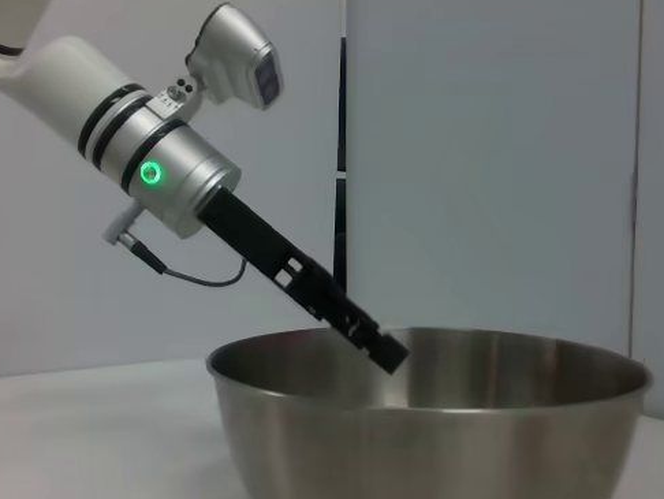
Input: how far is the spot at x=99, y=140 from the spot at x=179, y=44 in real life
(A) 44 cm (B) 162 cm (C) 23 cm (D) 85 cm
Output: A
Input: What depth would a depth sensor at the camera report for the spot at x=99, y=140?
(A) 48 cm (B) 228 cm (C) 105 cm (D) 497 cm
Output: A
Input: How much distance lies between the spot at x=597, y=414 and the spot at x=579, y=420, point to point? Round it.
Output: 1 cm.
